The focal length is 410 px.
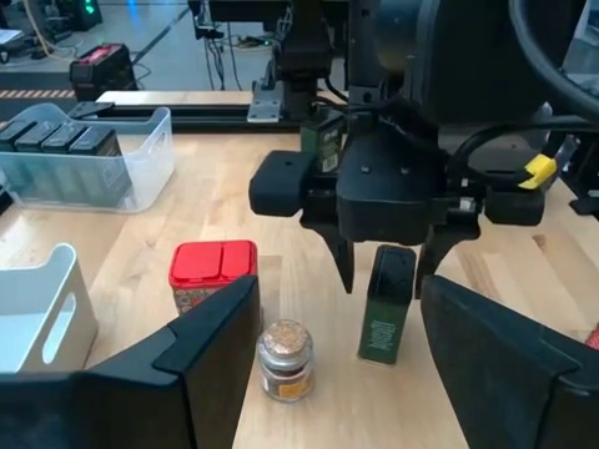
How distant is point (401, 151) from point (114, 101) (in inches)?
25.05

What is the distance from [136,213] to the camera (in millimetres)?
488

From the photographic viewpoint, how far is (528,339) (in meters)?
0.068

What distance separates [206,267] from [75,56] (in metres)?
4.082

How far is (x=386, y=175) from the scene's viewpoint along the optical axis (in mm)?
203

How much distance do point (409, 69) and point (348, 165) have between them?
6.2 cm

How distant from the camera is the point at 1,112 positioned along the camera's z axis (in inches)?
106.63

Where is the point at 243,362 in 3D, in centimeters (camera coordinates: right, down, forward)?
(-1.2, 3.0, 8.8)

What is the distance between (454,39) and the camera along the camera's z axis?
5.55 inches

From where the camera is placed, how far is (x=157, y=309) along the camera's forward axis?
37.5cm

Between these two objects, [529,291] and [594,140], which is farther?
[594,140]

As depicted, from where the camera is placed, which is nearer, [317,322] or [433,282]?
[433,282]

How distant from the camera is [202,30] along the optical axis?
961 mm

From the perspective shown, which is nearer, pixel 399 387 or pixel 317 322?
pixel 399 387

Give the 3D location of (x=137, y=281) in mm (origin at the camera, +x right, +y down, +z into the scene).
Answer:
(-162, 57, 404)

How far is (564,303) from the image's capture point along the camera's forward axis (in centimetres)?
37.6

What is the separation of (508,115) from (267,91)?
0.606m

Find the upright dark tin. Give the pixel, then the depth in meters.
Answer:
(384, 306), 0.285 meters
